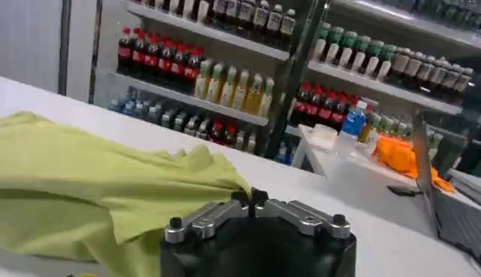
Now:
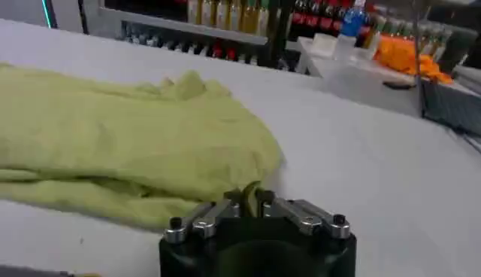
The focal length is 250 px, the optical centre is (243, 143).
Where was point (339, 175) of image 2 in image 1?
out of view
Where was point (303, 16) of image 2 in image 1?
[303, 105]
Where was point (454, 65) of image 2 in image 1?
[448, 168]
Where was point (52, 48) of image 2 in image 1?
[44, 116]
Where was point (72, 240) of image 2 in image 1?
out of view
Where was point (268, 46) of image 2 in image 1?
[268, 127]
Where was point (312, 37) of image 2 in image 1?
[312, 126]
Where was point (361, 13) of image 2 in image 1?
[362, 114]
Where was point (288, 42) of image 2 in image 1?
[288, 126]
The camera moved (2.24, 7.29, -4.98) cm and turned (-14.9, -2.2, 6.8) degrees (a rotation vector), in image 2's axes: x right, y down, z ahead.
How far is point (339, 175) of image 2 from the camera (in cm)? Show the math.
Match in image 1: out of view, so can't triangulate
Estimated depth ≈ 34.8 cm
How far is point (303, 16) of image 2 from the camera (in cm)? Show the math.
Match in image 1: (303, 105)
Lens distortion: small
Without the rotation = (303, 105) rotated by (14.9, 2.2, -6.8) degrees = (309, 25)
Parallax in y = 25 - 16 = 9 px, too small to triangulate
Estimated depth ≈ 127.7 cm
